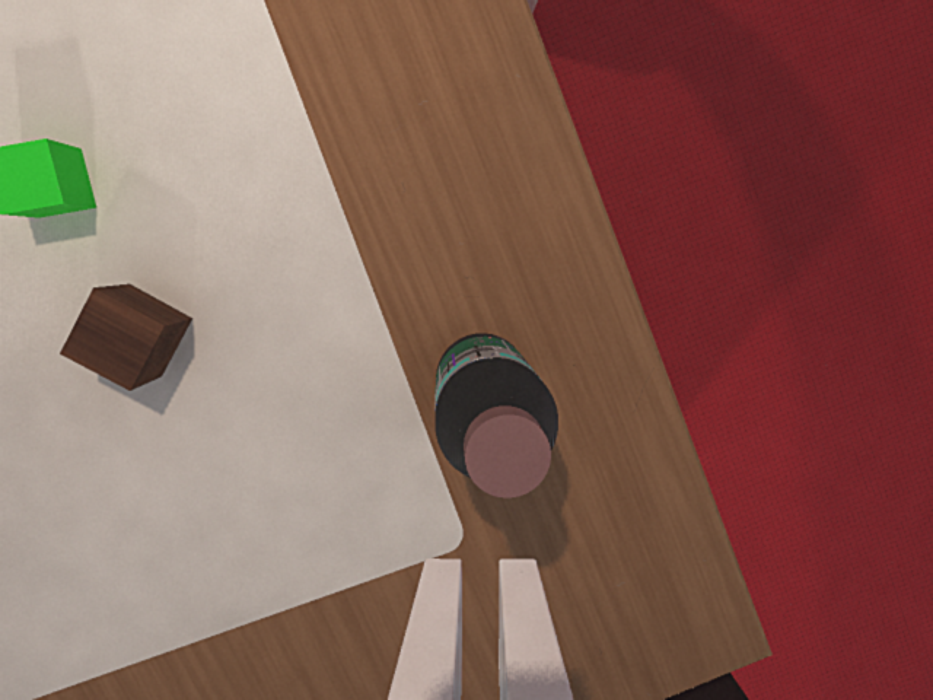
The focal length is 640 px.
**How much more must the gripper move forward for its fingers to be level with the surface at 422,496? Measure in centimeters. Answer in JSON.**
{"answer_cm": 24.7}

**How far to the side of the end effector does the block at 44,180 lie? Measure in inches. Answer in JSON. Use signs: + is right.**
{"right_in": -8.2}

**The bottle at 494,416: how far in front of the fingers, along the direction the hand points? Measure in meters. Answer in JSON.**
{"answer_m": 0.111}

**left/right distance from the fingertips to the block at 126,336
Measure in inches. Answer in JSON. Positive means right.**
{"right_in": -6.8}

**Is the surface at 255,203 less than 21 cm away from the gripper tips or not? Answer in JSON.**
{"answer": false}

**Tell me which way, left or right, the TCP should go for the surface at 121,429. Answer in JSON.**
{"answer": "left"}

